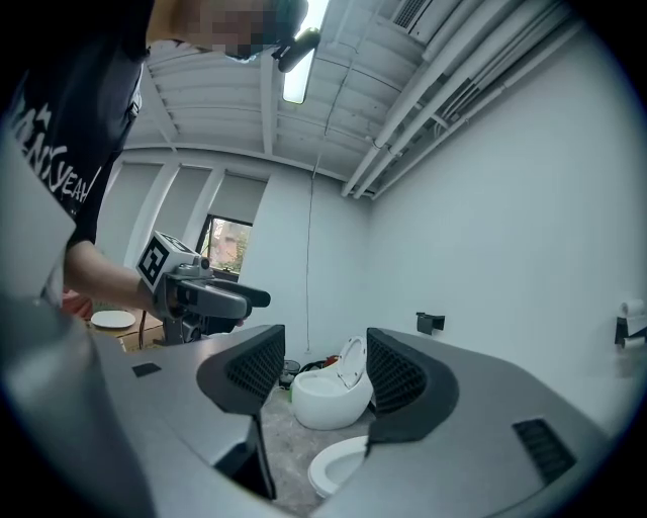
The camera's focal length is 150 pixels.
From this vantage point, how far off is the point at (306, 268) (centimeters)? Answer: 183.0 centimeters.
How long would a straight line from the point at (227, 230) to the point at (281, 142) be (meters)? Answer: 1.457 meters.
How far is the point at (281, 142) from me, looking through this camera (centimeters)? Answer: 178.8 centimeters.
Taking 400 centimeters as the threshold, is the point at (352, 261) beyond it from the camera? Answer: No.
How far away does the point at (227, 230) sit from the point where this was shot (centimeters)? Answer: 201.1 centimeters.
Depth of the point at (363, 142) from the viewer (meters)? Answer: 1.638 meters.
